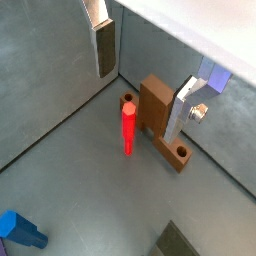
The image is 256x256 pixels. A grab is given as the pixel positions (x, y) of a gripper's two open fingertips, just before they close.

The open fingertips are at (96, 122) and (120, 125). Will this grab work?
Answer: No

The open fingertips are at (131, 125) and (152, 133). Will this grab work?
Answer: No

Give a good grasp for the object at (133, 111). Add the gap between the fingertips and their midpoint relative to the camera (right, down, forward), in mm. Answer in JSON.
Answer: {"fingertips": [[116, 123], [141, 125]], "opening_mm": 44, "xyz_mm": [7, -6, 278]}

